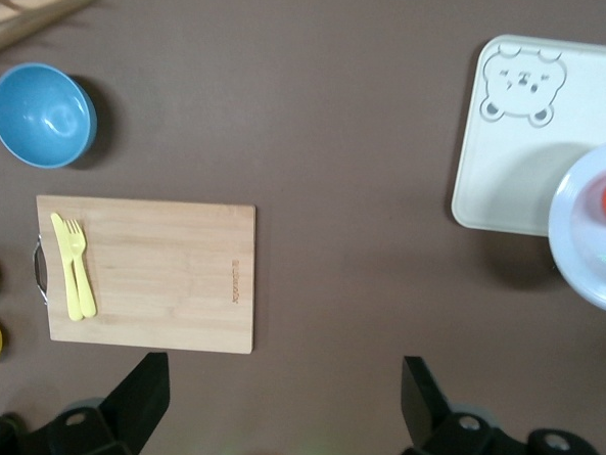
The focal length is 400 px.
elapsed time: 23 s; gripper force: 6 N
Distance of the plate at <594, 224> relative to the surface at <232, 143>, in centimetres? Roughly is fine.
approximately 54 cm
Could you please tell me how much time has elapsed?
23 seconds
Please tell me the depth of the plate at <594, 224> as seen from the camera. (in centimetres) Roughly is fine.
approximately 57 cm
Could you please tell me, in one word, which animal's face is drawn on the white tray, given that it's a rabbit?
Bear
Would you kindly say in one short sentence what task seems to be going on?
The robot seems to be arranging tableware on a table.
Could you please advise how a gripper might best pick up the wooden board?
By its metal handle
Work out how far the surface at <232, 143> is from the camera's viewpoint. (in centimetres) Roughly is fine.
approximately 58 cm
